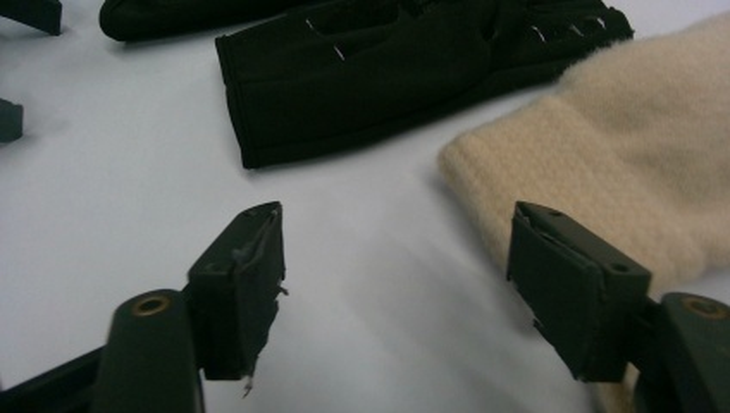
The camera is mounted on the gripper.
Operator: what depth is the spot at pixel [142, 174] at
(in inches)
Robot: 6.6
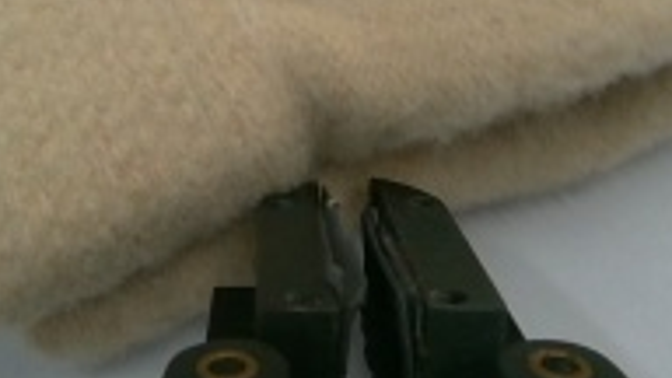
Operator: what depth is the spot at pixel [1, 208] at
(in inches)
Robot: 3.3
